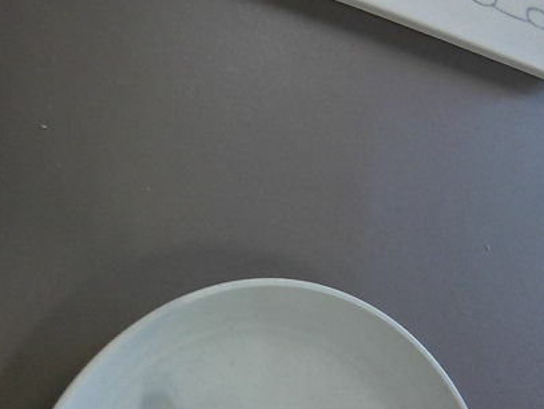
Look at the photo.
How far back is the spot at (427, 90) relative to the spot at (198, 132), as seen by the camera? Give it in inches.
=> 2.3 in
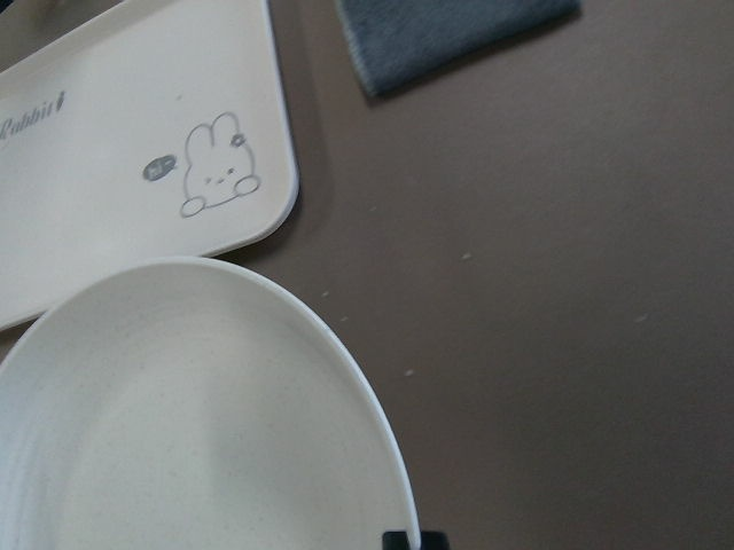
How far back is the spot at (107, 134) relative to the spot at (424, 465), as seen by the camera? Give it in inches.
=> 5.3 in
